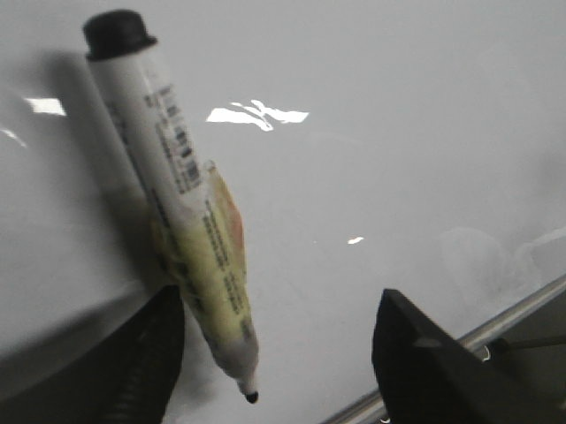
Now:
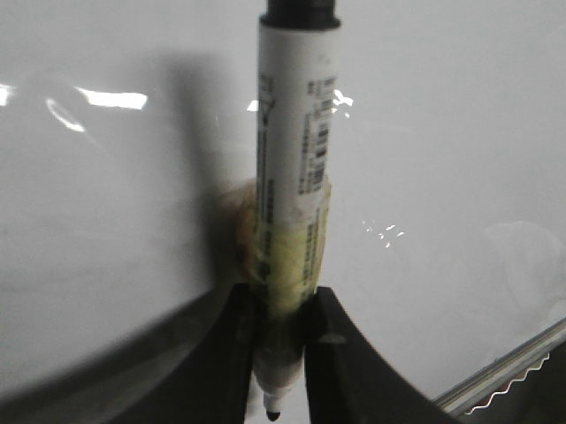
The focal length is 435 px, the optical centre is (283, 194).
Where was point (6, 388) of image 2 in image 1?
out of view
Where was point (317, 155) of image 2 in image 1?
[182, 156]
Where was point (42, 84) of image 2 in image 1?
out of view
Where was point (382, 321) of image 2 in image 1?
[293, 315]
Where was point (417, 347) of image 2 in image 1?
[331, 339]
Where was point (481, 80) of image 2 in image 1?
[379, 95]
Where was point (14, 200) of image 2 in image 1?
out of view
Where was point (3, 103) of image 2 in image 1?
out of view
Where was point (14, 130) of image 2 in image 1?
out of view
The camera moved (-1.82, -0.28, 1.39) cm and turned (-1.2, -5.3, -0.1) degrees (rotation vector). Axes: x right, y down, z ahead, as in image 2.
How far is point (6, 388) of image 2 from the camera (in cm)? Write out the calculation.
Same point in image 1: out of view, so can't triangulate
Estimated depth ~ 9.6 cm
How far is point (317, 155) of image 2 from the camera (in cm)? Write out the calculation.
Same point in image 1: (182, 156)
Lens distortion: small
Without the rotation = (182, 156) rotated by (1.2, 5.3, 0.1) degrees = (224, 147)
Parallax in x = 224 - 317 = -93 px
Pixels from centre = 224 - 283 = -59 px
Depth = (focal length * move right - pixels from centre * move ahead) / parallax = (435 * (-1.82) - (-59) * 1.39) / (-93) = (-791.7 - (-82.01)) / (-93) = -709.69 / (-93) = 7.6 cm
